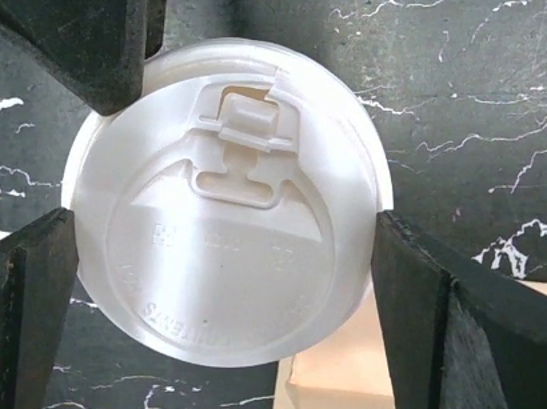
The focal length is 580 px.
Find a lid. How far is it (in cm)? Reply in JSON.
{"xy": [226, 180], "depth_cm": 14.0}
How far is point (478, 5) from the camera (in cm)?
24.5
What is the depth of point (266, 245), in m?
0.144
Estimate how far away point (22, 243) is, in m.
0.115
